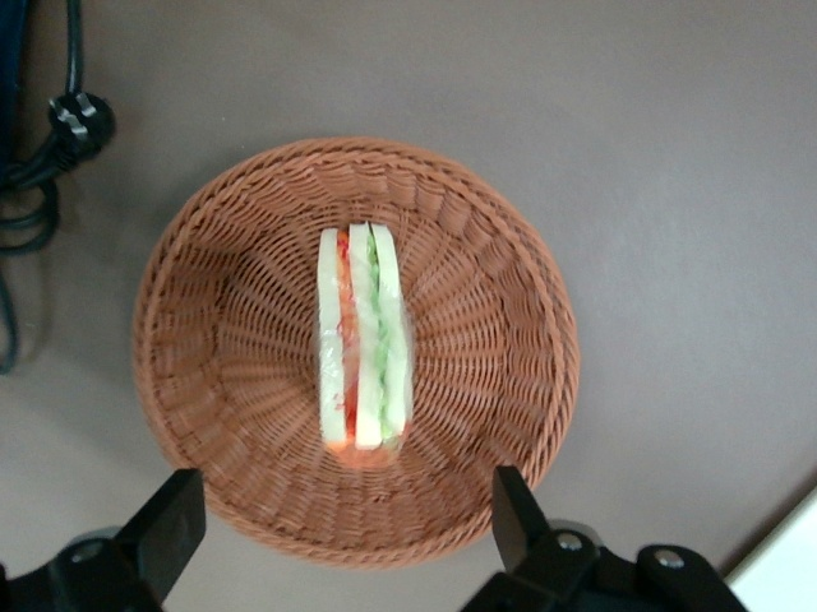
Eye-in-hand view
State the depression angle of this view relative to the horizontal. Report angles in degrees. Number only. 78
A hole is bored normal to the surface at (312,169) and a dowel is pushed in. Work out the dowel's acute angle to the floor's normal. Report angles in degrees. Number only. 62
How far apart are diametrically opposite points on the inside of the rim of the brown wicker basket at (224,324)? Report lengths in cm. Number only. 27.3
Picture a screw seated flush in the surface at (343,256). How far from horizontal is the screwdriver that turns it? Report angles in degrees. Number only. 44
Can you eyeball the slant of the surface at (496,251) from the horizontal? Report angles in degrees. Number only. 59
